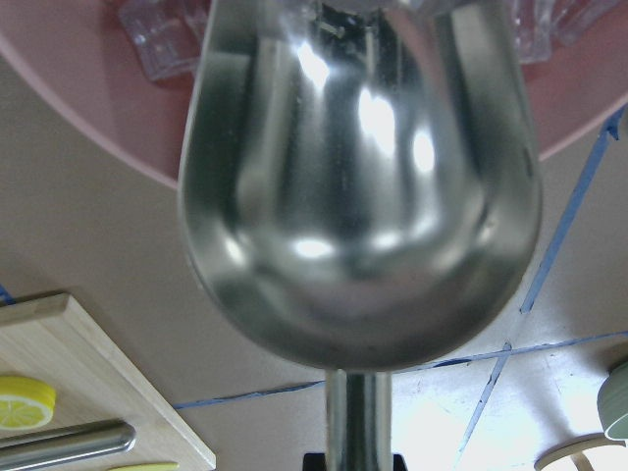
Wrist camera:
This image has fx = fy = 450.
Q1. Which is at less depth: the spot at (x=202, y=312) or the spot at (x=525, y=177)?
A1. The spot at (x=525, y=177).

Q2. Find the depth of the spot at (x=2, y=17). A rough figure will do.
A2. About 10 centimeters.

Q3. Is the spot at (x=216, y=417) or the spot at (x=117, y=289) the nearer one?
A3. The spot at (x=117, y=289).

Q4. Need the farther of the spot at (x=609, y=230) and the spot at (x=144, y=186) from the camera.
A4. The spot at (x=609, y=230).

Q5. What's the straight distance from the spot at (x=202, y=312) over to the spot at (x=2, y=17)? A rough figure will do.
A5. About 26 centimeters.

